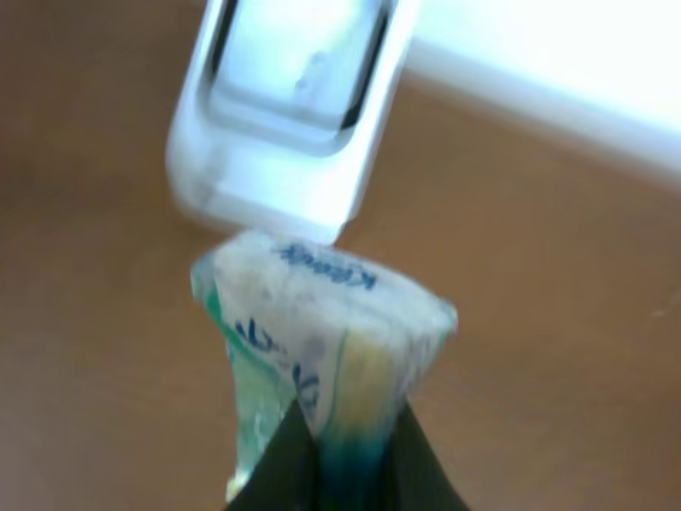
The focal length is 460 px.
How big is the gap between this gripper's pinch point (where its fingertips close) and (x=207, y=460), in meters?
0.164

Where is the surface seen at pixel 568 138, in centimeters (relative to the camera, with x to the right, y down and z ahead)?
(14.5, -7.5, 29.1)

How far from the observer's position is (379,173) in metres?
0.276

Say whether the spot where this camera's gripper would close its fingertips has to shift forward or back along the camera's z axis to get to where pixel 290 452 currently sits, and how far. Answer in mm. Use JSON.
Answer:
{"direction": "back", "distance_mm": 25}

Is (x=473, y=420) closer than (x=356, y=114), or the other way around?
(x=356, y=114)

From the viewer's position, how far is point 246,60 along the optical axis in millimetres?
207

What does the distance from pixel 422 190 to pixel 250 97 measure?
11.7 cm

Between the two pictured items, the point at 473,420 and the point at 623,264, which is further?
the point at 623,264

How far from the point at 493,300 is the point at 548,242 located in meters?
0.051

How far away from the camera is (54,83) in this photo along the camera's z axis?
10.76 inches

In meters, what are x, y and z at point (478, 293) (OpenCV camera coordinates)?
(0.079, 0.021, 0.261)

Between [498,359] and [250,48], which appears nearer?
[250,48]

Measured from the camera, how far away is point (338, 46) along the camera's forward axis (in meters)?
0.207

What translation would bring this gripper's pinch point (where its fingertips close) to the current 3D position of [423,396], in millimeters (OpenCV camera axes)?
(44, 41, 150)

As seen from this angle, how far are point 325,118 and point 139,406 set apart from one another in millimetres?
169

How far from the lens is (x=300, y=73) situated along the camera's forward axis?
20.7 cm

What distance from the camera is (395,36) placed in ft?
0.683

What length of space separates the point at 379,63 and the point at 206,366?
173 millimetres

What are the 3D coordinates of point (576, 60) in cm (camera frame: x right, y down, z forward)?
(14.7, -12.1, 28.4)

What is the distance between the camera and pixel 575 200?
0.281m

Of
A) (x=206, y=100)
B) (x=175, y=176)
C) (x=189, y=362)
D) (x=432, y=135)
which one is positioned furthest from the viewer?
(x=432, y=135)

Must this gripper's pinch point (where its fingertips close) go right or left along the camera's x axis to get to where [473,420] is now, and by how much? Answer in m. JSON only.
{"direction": "right", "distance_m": 0.071}

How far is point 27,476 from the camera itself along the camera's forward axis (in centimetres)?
22.0

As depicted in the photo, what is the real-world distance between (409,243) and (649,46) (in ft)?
0.622

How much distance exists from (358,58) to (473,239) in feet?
0.401

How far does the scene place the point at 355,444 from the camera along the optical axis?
76mm

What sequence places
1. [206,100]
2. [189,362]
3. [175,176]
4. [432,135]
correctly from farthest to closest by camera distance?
[432,135] → [175,176] → [189,362] → [206,100]
